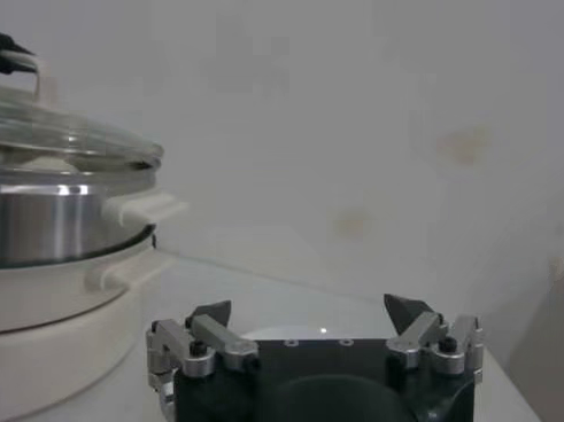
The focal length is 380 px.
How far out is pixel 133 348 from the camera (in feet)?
1.464

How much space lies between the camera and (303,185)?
673mm

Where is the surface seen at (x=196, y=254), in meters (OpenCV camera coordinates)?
(-0.161, 0.082, 0.729)

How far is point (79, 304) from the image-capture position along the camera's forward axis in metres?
0.325

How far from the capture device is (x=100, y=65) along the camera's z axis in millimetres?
686

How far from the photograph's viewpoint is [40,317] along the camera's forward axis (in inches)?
11.96

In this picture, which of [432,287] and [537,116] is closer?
[537,116]

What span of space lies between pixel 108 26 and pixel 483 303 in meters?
0.824

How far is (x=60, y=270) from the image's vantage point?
0.302 meters

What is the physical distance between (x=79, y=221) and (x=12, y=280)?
6.1 centimetres

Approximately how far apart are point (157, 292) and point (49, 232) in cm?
31.5

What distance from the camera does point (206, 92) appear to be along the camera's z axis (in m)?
0.668

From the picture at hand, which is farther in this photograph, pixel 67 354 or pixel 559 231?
pixel 559 231

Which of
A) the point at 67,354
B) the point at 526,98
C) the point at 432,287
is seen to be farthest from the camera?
the point at 432,287

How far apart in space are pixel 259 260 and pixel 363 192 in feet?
0.755

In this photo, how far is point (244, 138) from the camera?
0.673m

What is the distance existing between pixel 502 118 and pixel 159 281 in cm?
61.7

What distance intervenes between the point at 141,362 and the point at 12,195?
24.2cm

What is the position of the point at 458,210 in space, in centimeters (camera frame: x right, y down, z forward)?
(30.4, -0.1, 64.2)

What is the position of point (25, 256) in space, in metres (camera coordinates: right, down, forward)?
(-0.188, 0.033, 0.284)

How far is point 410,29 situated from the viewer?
0.600 meters

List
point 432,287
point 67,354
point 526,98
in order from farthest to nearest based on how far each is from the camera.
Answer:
point 432,287 > point 526,98 > point 67,354

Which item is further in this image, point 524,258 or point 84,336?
point 524,258
